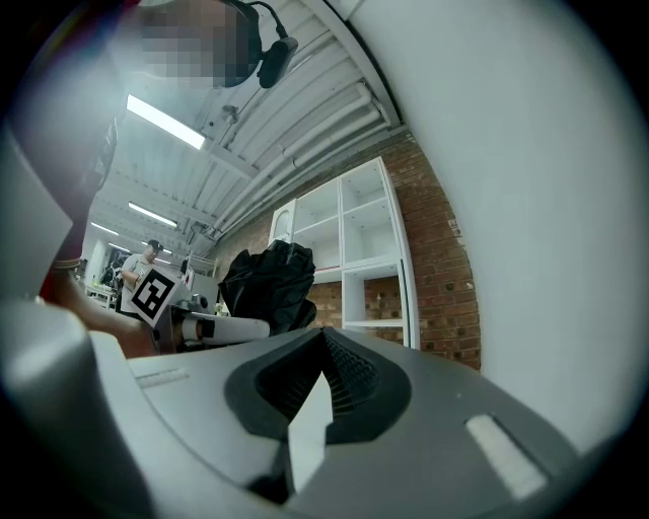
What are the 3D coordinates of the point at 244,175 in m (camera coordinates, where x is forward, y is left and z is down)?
(1.893, 1.141, -1.148)

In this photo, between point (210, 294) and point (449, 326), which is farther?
point (210, 294)

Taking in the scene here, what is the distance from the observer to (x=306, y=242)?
3.884 ft

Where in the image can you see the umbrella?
[267, 284]

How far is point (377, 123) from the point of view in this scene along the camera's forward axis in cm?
107.4

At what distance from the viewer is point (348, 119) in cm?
112.6

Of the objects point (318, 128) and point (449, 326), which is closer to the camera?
point (449, 326)

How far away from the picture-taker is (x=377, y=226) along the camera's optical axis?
960 millimetres

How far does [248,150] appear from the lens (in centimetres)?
169.9

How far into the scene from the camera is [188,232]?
3.75m

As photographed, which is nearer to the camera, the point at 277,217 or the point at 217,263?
the point at 277,217

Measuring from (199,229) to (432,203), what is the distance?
4703 mm

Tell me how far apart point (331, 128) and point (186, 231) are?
5011 mm

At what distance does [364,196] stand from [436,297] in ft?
2.75

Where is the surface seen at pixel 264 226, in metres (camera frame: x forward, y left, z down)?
(2.176, 0.908, -0.446)

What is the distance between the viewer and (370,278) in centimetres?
84.7

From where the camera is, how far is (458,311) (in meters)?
0.61

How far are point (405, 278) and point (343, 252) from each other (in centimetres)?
32.5
